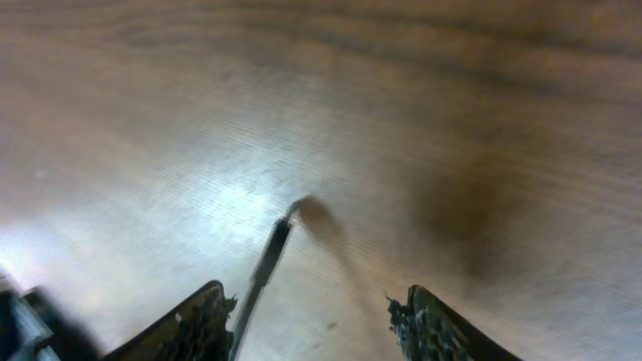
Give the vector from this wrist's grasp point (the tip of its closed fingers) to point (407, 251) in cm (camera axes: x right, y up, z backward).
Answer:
(3.0, 1.1, -1.4)

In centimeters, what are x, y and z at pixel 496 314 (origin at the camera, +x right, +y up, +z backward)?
(5.4, -4.1, -9.8)

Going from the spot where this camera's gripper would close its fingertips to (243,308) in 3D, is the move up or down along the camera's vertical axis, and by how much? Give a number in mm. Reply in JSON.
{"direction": "down", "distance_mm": 33}

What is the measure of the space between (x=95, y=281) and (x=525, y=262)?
1.090 feet

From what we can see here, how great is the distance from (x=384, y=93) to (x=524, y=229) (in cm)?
5.5

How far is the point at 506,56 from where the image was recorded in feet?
0.264

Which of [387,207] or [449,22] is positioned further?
[387,207]

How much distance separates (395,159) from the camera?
10.4 cm

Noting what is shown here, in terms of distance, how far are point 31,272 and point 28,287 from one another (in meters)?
0.054

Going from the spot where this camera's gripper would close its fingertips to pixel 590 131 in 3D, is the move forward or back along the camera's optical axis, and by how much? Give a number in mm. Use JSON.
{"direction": "back", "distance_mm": 19}

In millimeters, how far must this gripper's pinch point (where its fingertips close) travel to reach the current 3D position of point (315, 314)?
52

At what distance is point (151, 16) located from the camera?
0.153 meters

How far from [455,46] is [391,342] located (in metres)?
0.104

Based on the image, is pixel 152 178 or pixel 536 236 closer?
pixel 536 236

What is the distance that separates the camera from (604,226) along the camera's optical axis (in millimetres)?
78

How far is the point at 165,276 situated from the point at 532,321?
202 mm

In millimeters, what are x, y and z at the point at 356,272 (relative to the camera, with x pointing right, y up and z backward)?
(15, -35, -123)

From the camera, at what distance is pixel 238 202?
0.151 metres

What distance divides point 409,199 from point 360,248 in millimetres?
28

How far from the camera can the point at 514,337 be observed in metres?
0.097

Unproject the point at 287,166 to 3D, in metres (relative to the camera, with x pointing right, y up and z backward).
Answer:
(-0.012, 0.005, -0.129)

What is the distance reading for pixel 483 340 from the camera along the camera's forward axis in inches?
2.42

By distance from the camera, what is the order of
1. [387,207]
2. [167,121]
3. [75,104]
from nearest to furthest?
[387,207] → [167,121] → [75,104]

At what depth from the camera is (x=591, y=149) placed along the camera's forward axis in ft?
0.249

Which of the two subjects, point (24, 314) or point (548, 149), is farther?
point (24, 314)

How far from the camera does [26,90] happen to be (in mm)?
267

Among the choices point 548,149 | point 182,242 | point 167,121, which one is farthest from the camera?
point 182,242
